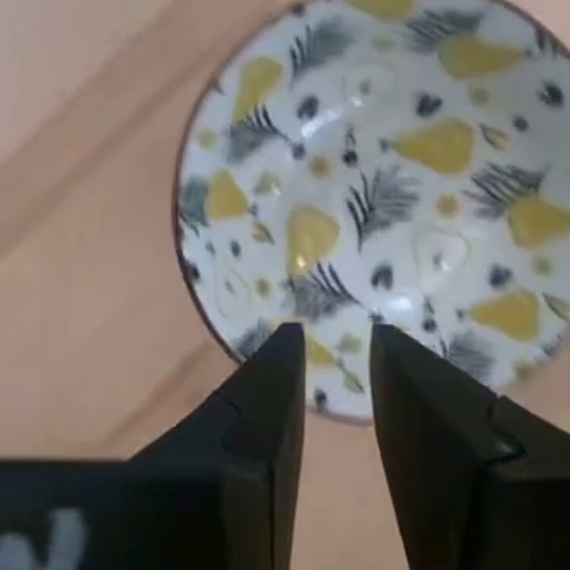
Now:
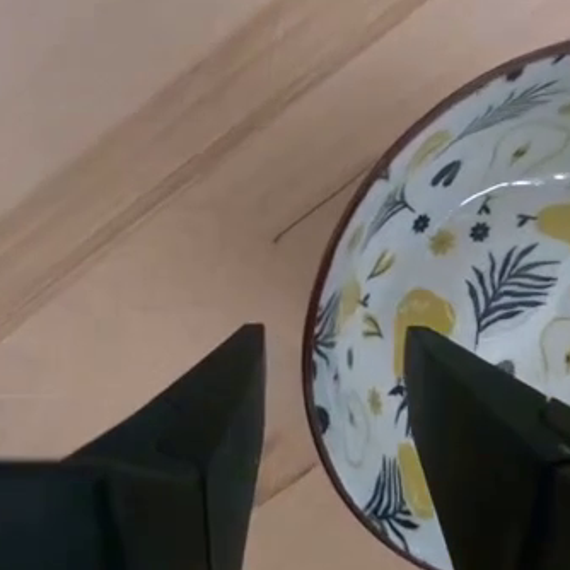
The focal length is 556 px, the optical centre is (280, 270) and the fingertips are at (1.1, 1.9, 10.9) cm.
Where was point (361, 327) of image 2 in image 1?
[250, 230]
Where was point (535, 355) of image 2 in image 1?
[409, 260]
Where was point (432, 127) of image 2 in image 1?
[249, 54]
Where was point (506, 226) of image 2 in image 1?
[371, 152]
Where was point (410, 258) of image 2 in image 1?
[293, 181]
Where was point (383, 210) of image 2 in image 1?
[243, 128]
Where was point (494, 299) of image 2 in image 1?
[370, 214]
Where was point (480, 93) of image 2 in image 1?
[277, 25]
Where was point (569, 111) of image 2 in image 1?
[384, 49]
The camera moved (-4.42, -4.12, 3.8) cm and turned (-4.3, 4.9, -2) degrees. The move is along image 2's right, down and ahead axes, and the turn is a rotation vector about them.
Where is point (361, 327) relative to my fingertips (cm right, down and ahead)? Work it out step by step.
Match in image 1: (250, 230)
Lens distortion: small
Corrected for the turn = (250, 230) rotated by (4.3, -4.9, 2) degrees = (204, 185)
Shift in x = 204 − 361 = -157 px
Pixels from centre = 204 − 280 = -76 px
Depth = (focal length × move right − pixels from centre × move ahead) ÷ shift = (556 × (-4.42) − (-76) × 3.8) ÷ (-157) = (-2457.52 − (-288.8)) ÷ (-157) = -2168.72 ÷ (-157) = 13.8 cm
Right of the camera = (x − centre x) × depth ÷ focal length = (361 − 280) × 13.8 ÷ 556 = 2.0 cm
Down from the camera = (y − centre y) × depth ÷ focal length = (327 − 270) × 13.8 ÷ 556 = 1.4 cm
From the fingertips = (right, down, depth) − fingertips = (2.0, 1.4, 13.8) − (1.1, 1.9, 10.9) = (0.9, -0.5, 2.9) cm
Between the fingers? no
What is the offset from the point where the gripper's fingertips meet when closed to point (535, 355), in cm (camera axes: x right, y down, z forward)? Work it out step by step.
Match in image 1: (409, 260)
Lens distortion: small
Corrected for the turn = (409, 260) rotated by (4.3, -4.9, 2) degrees = (361, 222)
Shift in x = 361 − 535 = -174 px
Pixels from centre = 361 − 280 = 81 px
Depth = (focal length × move right − pixels from centre × move ahead) ÷ shift = (556 × (-4.42) − 81 × 3.8) ÷ (-174) = (-2457.52 − 307.8) ÷ (-174) = -2765.32 ÷ (-174) = 15.9 cm
Right of the camera = (x − centre x) × depth ÷ focal length = (535 − 280) × 15.9 ÷ 556 = 7.3 cm
Down from the camera = (y − centre y) × depth ÷ focal length = (355 − 270) × 15.9 ÷ 556 = 2.4 cm
From the fingertips = (right, down, depth) − fingertips = (7.3, 2.4, 15.9) − (1.1, 1.9, 10.9) = (6.2, 0.5, 5.0) cm
Between the fingers? no
